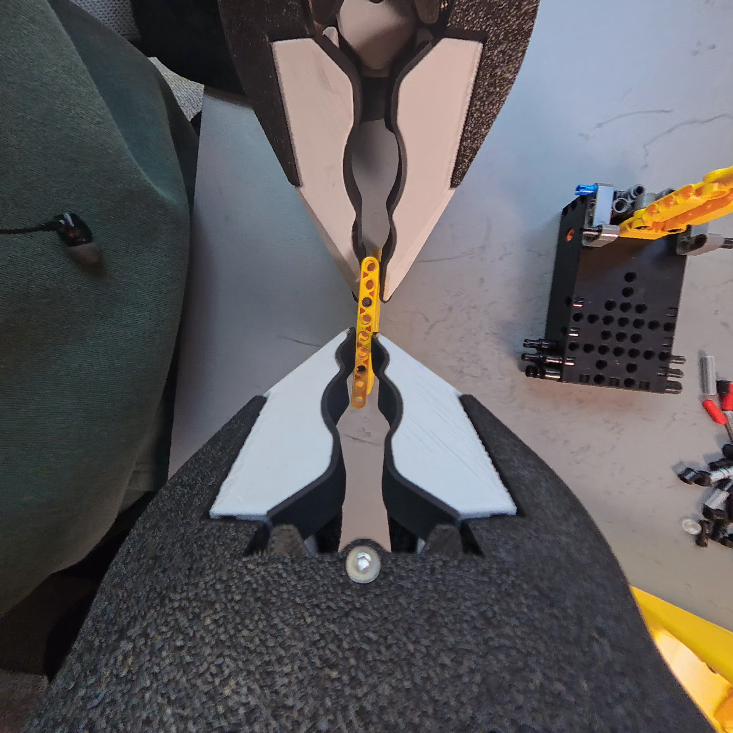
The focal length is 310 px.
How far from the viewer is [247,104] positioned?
0.19 meters

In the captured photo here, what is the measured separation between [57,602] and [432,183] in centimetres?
41.7

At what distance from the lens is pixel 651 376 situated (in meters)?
0.17

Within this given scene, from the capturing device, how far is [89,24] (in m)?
0.18

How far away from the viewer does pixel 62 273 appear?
138mm

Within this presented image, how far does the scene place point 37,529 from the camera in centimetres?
13.9

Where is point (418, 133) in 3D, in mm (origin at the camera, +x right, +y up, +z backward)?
(19, 83, -110)

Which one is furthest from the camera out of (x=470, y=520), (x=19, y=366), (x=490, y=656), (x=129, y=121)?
(x=129, y=121)

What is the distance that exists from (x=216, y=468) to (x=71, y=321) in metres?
0.13

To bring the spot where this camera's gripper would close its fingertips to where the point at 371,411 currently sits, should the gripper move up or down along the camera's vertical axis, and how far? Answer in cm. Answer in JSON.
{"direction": "down", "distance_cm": 4.3}

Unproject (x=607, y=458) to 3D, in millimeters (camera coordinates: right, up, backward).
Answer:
(152, -58, -193)

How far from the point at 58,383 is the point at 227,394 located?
8.0 cm

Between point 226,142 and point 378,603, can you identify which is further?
point 226,142

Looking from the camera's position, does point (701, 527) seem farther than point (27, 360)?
Yes

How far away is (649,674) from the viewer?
0.04 m

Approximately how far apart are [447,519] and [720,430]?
237mm

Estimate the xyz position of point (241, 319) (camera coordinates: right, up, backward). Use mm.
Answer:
(-81, 30, -199)

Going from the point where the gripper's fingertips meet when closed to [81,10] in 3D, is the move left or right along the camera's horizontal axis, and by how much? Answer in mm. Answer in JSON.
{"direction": "left", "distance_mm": 166}

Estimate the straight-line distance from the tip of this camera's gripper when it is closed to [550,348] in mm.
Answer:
111

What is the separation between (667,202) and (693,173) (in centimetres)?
9.0

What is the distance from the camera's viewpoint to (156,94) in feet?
0.64

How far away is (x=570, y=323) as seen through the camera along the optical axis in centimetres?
16.7

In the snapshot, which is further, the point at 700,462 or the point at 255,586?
the point at 700,462

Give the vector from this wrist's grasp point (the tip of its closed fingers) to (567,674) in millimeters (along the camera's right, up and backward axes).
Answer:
(27, -55, 112)

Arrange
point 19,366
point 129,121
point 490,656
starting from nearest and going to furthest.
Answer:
1. point 490,656
2. point 19,366
3. point 129,121

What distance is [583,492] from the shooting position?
0.639 feet

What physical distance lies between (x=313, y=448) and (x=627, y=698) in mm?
64
